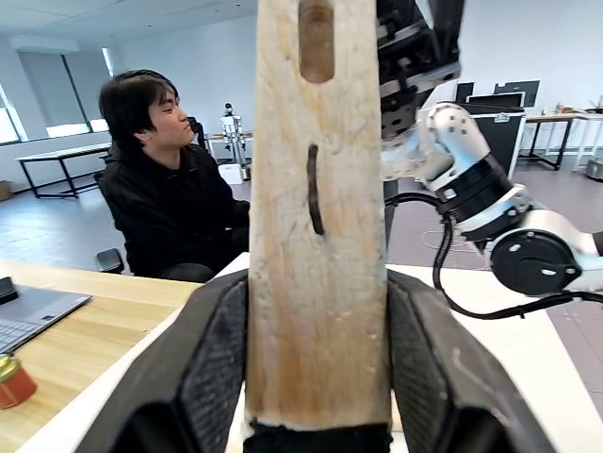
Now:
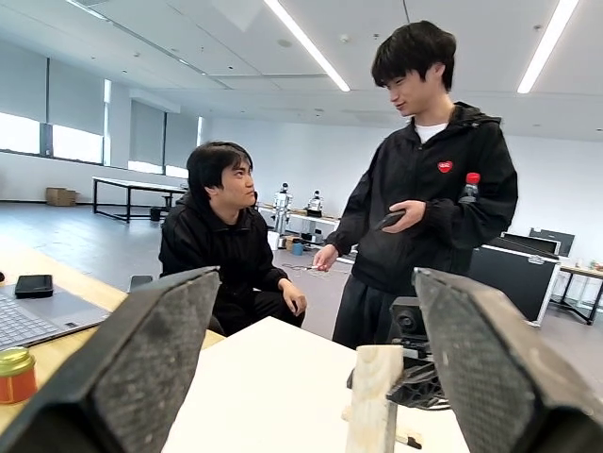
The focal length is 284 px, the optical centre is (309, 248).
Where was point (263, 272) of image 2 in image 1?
[228, 209]
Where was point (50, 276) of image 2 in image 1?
[9, 278]
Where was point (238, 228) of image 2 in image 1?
[186, 171]
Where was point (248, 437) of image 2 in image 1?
hidden
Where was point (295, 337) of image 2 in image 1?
hidden
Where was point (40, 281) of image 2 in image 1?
[2, 286]
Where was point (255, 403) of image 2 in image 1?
hidden
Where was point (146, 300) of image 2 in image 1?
on the gripper
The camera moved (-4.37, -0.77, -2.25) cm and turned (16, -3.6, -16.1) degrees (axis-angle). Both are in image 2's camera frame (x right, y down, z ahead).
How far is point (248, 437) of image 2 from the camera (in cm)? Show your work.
In image 1: hidden, so can't triangulate
Estimated depth: about 41.7 cm
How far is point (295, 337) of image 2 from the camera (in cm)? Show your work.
In image 1: hidden, so can't triangulate
Estimated depth: about 73.0 cm
